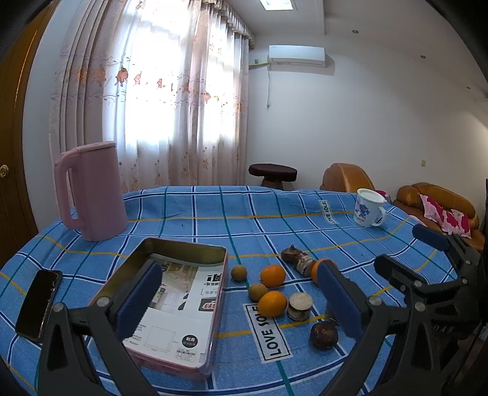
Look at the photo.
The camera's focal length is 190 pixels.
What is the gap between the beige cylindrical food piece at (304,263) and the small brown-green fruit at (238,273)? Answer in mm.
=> 87
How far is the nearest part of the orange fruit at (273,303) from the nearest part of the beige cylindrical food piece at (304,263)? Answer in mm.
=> 79
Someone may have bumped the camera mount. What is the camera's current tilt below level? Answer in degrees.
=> 20
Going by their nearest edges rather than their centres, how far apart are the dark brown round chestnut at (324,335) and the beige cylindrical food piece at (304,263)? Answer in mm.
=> 108
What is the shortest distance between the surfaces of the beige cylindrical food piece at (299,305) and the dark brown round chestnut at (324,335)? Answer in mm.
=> 22
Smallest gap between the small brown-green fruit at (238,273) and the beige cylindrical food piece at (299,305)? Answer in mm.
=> 85
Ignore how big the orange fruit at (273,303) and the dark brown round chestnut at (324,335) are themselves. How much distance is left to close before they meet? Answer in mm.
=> 46
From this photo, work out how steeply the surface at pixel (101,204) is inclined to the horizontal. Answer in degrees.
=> 85
